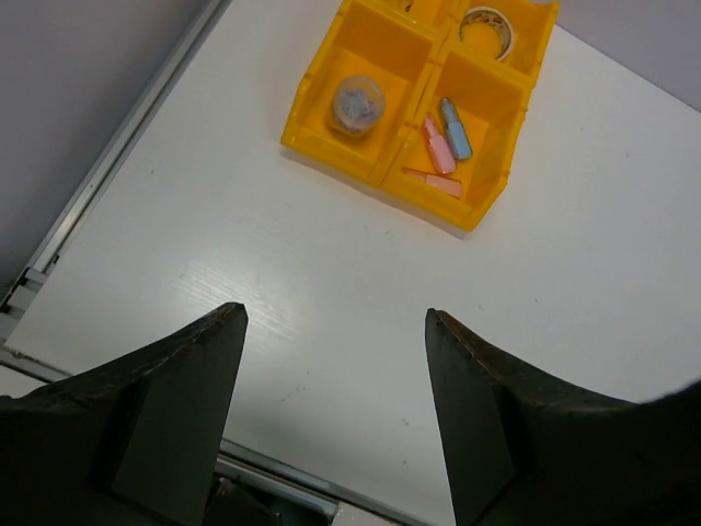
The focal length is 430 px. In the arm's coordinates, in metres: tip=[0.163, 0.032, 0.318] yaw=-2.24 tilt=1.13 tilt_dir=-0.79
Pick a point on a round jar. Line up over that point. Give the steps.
Round jar: at (358, 101)
Spot straight below the gripper: (270, 350)
Offset right in the picture ~ 0.079 m
Offset up in the picture ~ 0.266 m
Picture right, in the arm's axes = (cos(yaw), sin(yaw)) = (cos(-2.24), sin(-2.24)) = (-0.620, -0.784)
Picture up, in the arm's axes = (-sin(yaw), cos(yaw)) = (0.784, -0.620)
Move = offset right * picture right + offset up * picture up = 0.079 * (-0.620, -0.784) + 0.266 * (0.784, -0.620) = (0.160, -0.227) m
New position = tip + move = (0.163, 0.032) + (0.160, -0.227) = (0.323, -0.195) m
Length of the move = sqrt(0.160**2 + (-0.227)**2) = 0.278 m
Lined up to begin with (within 0.02 m)? 0.278 >= 0.02, so no
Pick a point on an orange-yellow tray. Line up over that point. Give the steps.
Orange-yellow tray: at (329, 159)
Spot straight below the gripper: (270, 350)
Offset right in the picture ~ 0.052 m
Offset up in the picture ~ 0.205 m
Picture right, in the arm's axes = (cos(yaw), sin(yaw)) = (cos(-2.24), sin(-2.24)) = (-0.620, -0.784)
Picture up, in the arm's axes = (-sin(yaw), cos(yaw)) = (0.784, -0.620)
Move = offset right * picture right + offset up * picture up = 0.052 * (-0.620, -0.784) + 0.205 * (0.784, -0.620) = (0.128, -0.168) m
New position = tip + move = (0.163, 0.032) + (0.128, -0.168) = (0.291, -0.136) m
Length of the move = sqrt(0.128**2 + (-0.168)**2) = 0.211 m
Lined up to begin with (within 0.02 m)? 0.211 >= 0.02, so no
